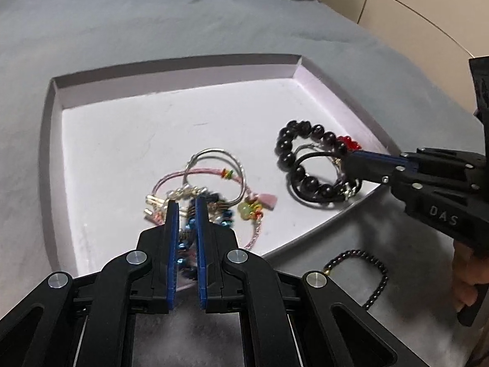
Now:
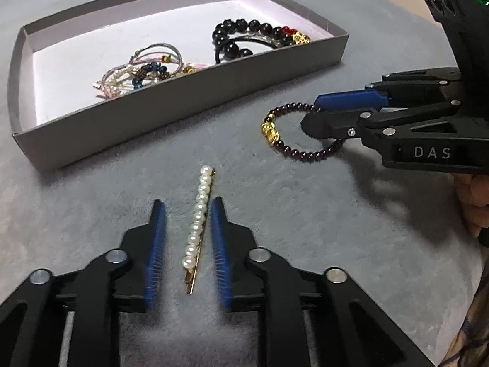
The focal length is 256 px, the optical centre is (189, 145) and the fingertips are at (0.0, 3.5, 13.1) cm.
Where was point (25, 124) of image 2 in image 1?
[62, 253]
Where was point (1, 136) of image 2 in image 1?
[24, 238]
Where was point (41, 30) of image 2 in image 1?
[75, 85]
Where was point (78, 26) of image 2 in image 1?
[119, 88]
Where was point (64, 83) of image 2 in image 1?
[104, 182]
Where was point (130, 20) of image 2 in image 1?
[181, 90]
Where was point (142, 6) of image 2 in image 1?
[196, 76]
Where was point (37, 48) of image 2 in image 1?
[68, 105]
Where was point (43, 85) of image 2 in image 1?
[77, 176]
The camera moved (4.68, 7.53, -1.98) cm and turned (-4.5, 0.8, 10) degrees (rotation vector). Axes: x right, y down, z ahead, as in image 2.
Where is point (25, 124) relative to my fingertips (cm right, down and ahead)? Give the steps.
Same point in image 1: (62, 253)
Lens distortion: too large to triangulate
Depth ~ 13.8 cm
Right of the camera ~ -10.4 cm
Down from the camera ~ -1.3 cm
Offset = (right, down, depth) - fingertips = (-10.4, -1.3, 13.8) - (0.0, 3.5, 13.1) = (-10.4, -4.8, 0.7) cm
Between the fingers? no
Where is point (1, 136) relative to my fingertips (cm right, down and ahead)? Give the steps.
Same point in image 1: (24, 238)
Lens distortion: too large to triangulate
Depth ~ 16.0 cm
Right of the camera ~ -14.6 cm
Down from the camera ~ -0.7 cm
Offset = (right, down, depth) - fingertips = (-14.6, -0.7, 16.0) - (0.0, 3.5, 13.1) = (-14.6, -4.2, 2.9) cm
Between the fingers? no
